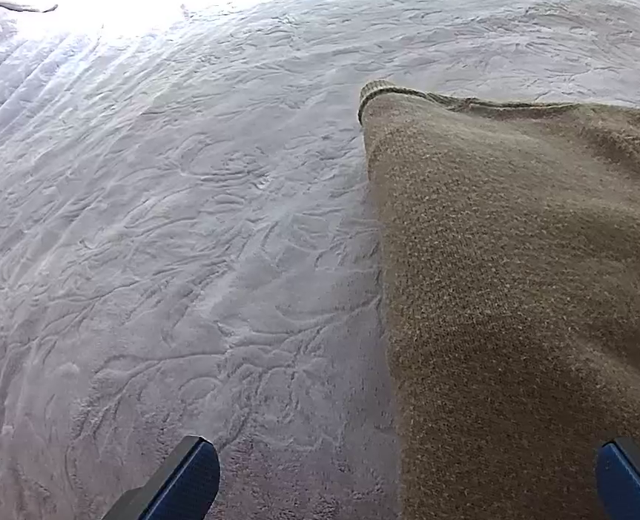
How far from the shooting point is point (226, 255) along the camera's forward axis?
258mm

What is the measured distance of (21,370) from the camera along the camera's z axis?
0.752 feet

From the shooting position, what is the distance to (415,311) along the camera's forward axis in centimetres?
14.5

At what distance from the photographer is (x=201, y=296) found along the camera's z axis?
0.238 m

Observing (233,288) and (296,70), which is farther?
(296,70)

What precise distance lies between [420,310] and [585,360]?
55mm

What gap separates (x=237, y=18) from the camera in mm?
632

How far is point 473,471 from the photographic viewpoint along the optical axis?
0.361ft

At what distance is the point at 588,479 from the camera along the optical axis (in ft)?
0.322

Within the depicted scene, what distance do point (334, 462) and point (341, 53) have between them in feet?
1.340

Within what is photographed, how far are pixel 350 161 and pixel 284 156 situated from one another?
5.1cm

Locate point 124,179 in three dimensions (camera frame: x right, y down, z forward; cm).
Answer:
(-16.4, -6.8, 35.4)

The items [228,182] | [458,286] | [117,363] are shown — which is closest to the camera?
[458,286]

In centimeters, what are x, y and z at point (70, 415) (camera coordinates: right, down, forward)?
(-12.9, 7.2, 19.5)

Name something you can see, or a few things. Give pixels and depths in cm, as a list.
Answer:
- folded olive-brown knitted sweater [574,322]: 12.5 cm
- bed [121,218]: 31.4 cm

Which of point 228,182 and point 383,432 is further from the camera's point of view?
point 228,182

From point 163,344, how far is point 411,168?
5.71 inches

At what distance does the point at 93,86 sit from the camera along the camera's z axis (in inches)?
22.78
